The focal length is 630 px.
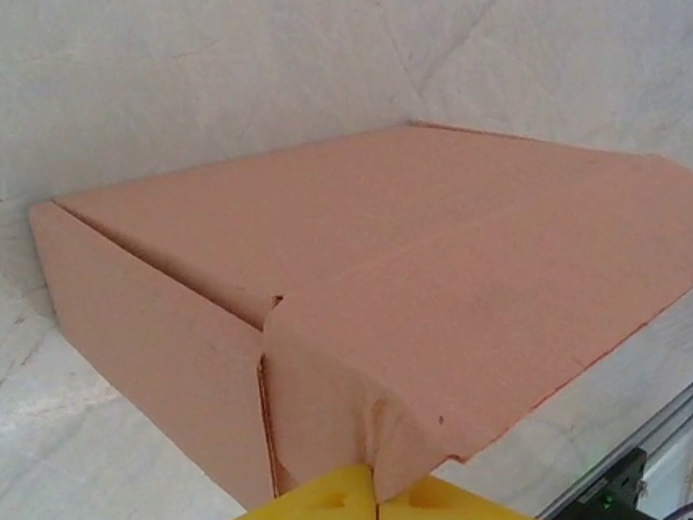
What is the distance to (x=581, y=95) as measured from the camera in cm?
35.0

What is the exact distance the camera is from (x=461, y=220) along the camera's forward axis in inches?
5.32

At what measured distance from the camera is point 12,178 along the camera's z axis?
0.163m

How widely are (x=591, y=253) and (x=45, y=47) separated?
0.141m

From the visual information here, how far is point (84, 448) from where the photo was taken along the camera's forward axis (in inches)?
7.63

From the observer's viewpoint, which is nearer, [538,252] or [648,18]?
[538,252]

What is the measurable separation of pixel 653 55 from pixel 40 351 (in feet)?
1.305

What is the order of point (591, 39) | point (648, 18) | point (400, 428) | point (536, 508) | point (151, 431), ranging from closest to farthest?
1. point (400, 428)
2. point (151, 431)
3. point (591, 39)
4. point (648, 18)
5. point (536, 508)

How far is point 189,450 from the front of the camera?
13.8 centimetres

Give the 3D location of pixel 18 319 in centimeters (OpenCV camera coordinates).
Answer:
(-8.8, 1.6, 17.2)

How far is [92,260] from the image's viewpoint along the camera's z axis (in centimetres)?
14.1

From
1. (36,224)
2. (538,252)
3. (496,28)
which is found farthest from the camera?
(496,28)

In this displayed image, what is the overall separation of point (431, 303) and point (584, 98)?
0.295 m

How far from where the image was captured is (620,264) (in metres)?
0.121

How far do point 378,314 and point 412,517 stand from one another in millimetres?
34

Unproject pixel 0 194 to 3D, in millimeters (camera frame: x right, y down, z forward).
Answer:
(-88, -17, 162)

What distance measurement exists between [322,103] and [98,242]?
0.364 ft

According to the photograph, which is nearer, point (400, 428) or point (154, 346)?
point (400, 428)

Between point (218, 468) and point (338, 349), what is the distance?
5.4cm

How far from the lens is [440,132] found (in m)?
0.226

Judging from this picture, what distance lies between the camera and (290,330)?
0.315 ft

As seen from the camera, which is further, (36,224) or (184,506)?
(184,506)

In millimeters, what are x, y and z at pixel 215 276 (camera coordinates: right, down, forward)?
(-24, 3, 116)
